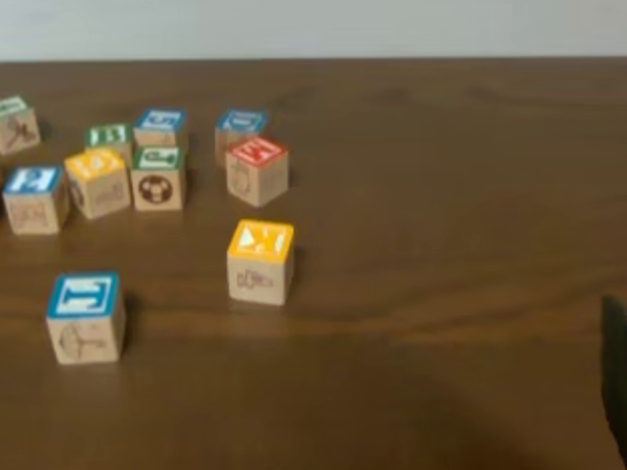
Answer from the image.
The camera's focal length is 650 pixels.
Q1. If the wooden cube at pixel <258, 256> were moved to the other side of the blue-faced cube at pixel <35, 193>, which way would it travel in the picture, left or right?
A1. left

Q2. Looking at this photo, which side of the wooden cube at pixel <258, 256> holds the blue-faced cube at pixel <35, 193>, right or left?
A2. left

